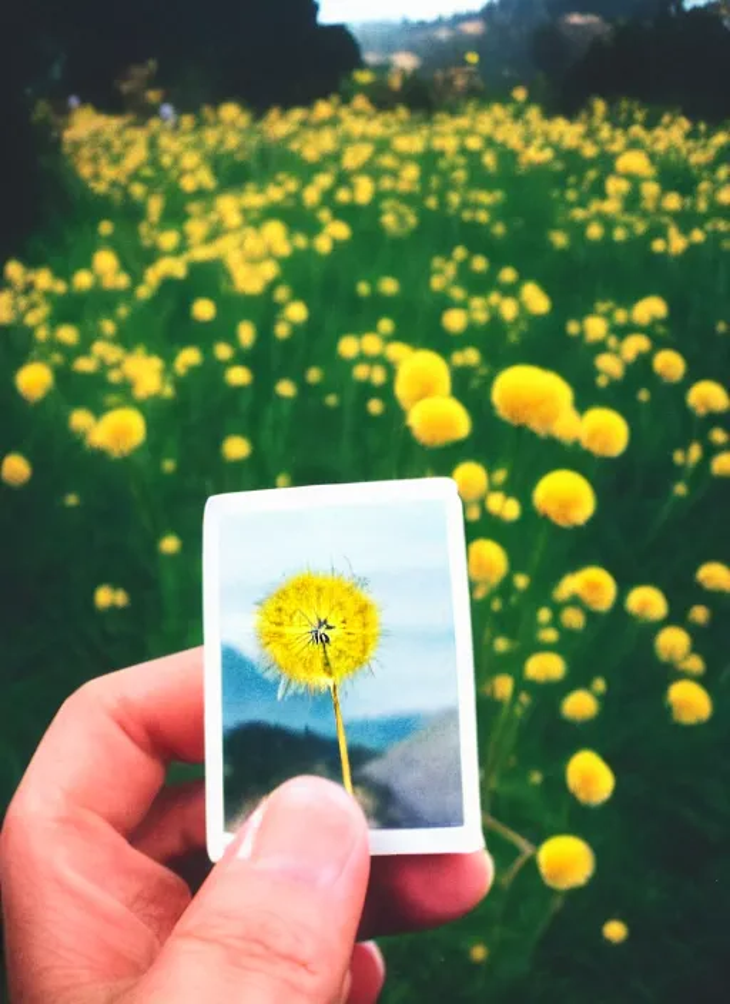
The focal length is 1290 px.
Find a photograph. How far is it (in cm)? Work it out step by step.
Pixel: (344, 658)
Endpoints: (310, 489), (384, 852)
Apparent size = sqrt((384 - 310)^2 + (852 - 489)^2) = 370 px
Real size: about 6.7 cm
Distance = focal length * real size / apparent size = 1290 * 6.7 / 370 = 23.4 cm
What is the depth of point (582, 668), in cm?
29.7
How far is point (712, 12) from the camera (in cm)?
33.6
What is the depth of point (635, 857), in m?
0.28
